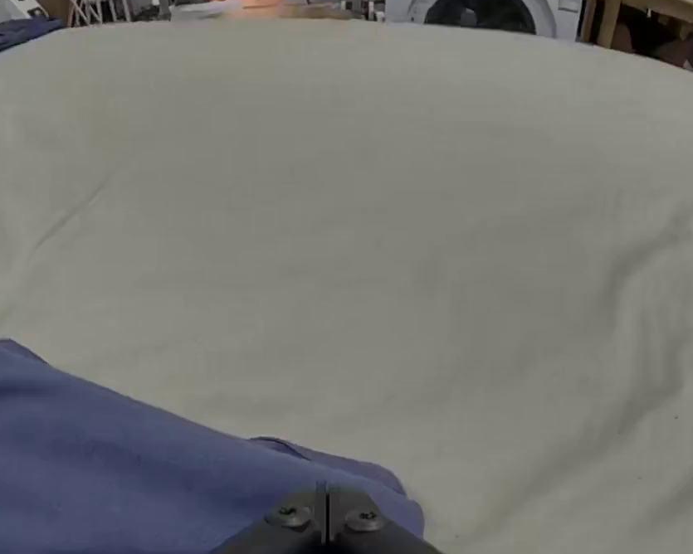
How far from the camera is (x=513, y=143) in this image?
34.7 cm

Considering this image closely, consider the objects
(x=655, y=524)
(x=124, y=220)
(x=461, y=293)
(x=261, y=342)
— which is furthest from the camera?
(x=124, y=220)

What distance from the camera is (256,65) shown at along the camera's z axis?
1.646ft

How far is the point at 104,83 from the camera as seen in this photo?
18.43 inches

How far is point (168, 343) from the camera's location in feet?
0.591

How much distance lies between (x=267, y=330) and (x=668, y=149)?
0.413 meters

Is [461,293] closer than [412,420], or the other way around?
[412,420]

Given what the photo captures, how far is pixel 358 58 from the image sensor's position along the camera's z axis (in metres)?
0.539

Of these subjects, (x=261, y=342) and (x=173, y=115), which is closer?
(x=261, y=342)

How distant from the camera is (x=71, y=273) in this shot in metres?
0.211

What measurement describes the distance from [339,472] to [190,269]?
0.126 metres

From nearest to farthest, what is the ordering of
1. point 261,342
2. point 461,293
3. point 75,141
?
1. point 261,342
2. point 461,293
3. point 75,141

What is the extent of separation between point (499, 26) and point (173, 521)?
1494mm

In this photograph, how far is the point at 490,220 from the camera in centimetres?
25.8

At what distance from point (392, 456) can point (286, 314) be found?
0.250ft

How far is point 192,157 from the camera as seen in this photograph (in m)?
0.307

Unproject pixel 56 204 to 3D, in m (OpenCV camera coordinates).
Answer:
(-0.183, -0.046, 0.259)

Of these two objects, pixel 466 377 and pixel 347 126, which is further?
pixel 347 126

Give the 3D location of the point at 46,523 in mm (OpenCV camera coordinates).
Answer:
(-98, 82, 121)

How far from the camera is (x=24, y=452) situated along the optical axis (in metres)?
0.134

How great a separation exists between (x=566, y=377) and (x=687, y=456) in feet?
0.201

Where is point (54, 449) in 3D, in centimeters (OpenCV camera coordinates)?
(-9.9, 5.9, 13.4)

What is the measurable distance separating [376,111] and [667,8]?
1.378 metres
